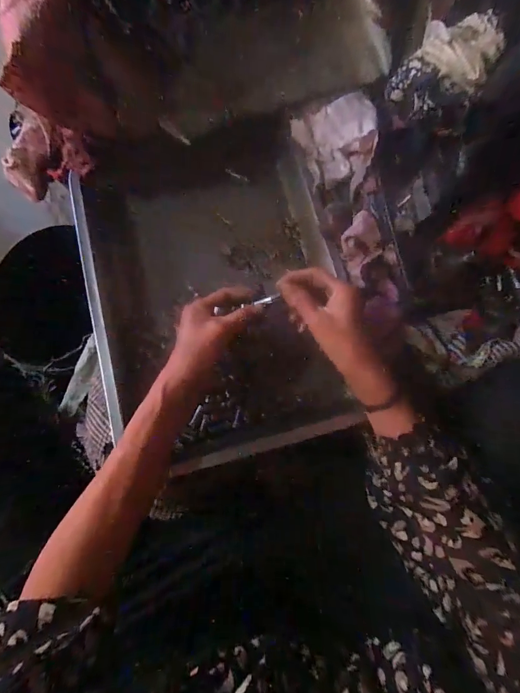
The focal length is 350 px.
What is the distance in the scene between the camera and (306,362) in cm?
40.8

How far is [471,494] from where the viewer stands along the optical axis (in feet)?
1.003

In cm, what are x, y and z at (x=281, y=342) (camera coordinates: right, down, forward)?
(2.6, -0.6, 41.3)

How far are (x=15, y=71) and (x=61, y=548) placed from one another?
40.6 cm

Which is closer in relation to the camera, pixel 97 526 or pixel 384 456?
pixel 97 526

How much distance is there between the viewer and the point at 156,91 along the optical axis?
41.9 cm

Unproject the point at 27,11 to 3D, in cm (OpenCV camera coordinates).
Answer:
(-20.6, -29.8, 30.3)

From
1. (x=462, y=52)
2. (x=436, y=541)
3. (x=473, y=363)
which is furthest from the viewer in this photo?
(x=473, y=363)

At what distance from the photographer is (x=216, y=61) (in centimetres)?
42.5

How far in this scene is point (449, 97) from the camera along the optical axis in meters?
0.294

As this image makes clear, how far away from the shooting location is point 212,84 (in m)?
0.428

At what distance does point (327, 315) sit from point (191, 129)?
30.8 cm

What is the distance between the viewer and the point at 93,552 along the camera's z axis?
28.0cm

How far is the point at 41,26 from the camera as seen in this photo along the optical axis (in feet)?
1.008

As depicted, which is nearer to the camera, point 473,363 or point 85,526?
point 85,526

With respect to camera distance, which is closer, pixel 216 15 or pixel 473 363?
pixel 473 363

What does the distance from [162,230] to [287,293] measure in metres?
0.223

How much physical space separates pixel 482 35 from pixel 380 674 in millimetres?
539

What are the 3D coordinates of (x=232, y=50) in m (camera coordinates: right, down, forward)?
(-0.034, -0.372, 0.425)

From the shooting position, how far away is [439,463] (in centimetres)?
31.3

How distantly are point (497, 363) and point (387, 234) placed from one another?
0.598 feet

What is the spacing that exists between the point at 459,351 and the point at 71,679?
427 mm

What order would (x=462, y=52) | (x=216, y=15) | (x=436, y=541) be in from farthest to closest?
1. (x=216, y=15)
2. (x=436, y=541)
3. (x=462, y=52)
